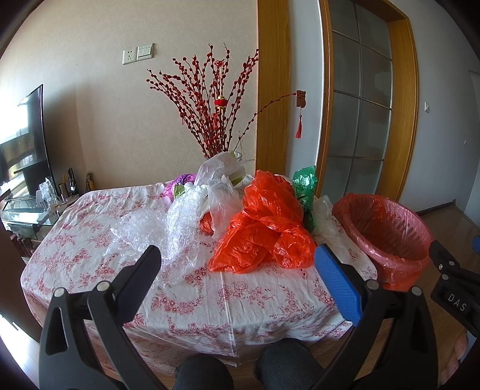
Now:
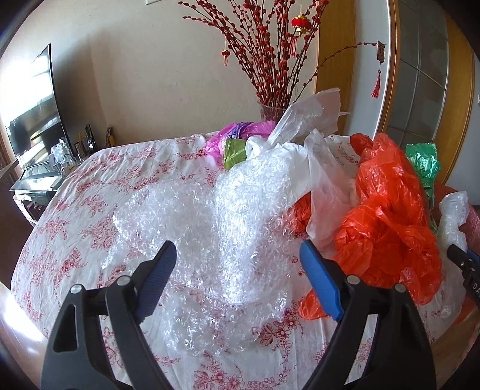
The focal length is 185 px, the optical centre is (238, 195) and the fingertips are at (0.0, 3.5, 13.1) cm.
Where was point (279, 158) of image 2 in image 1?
[196, 193]
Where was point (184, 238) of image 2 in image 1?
[150, 235]
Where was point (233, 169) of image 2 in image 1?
[175, 201]
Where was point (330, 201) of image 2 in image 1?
[221, 212]
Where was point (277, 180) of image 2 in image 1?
[194, 203]
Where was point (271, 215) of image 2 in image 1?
[190, 221]
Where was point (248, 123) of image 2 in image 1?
[188, 174]
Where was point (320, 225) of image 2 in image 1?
[218, 225]
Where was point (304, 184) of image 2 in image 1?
[207, 204]
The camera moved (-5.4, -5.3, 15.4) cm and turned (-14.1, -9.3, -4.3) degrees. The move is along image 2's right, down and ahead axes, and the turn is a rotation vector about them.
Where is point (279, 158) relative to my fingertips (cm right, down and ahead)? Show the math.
In image 1: (196, 193)
Lens distortion: small
With the camera's turn undone = (196, 193) rotated by (14.1, 9.3, 4.3) degrees = (228, 145)
Parallax in x = 228 - 279 = -51 px
Pixels from centre = 228 - 238 = -10 px
Depth = (focal length * move right - pixels from centre * move ahead) / parallax = (185 * (-5.4) - (-10) * 15.4) / (-51) = (-999 - (-154)) / (-51) = -845 / (-51) = 16.6 cm
Right of the camera = (x - centre x) * depth / focal length = (279 - 238) * 16.6 / 185 = 3.7 cm
Down from the camera = (y - centre y) * depth / focal length = (158 - 195) * 16.6 / 185 = -3.3 cm
From the fingertips = (right, down, depth) - fingertips = (3.7, -3.3, 16.6) - (0.0, 3.5, 13.1) = (3.7, -6.8, 3.5) cm
Would the fingertips close on that exact spot? no
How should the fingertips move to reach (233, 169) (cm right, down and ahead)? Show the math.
In image 1: (175, 201)
Lens distortion: too large to triangulate
Estimated depth: about 18.5 cm
Right of the camera = (x - centre x) * depth / focal length = (233 - 238) * 18.5 / 185 = -0.5 cm
Down from the camera = (y - centre y) * depth / focal length = (169 - 195) * 18.5 / 185 = -2.6 cm
From the fingertips = (right, down, depth) - fingertips = (-0.5, -2.6, 18.5) - (0.0, 3.5, 13.1) = (-0.5, -6.1, 5.4) cm
Would the fingertips close on that exact spot? no
